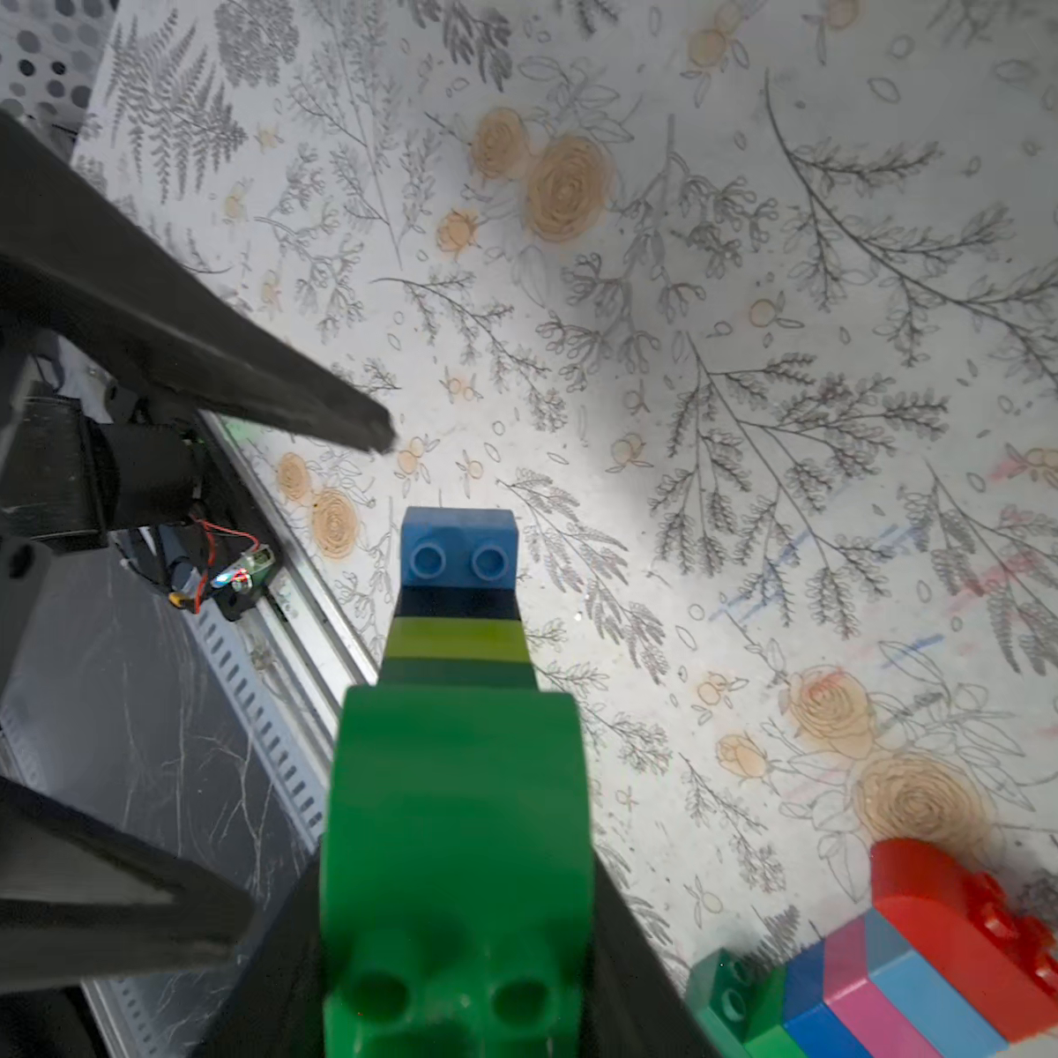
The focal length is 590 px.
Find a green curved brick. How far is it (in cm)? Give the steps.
Position in the image: (457, 824)
Edge pixels: (320, 869), (592, 869)
Span in pixels = 592 - 320 = 272 px
Actual span ~ 3.2 cm
Depth = focal length * actual span / span in pixels = 590 * 3.2 / 272 = 6.9 cm
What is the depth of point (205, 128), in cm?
37.0
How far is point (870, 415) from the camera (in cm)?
20.6
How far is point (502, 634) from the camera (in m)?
0.133
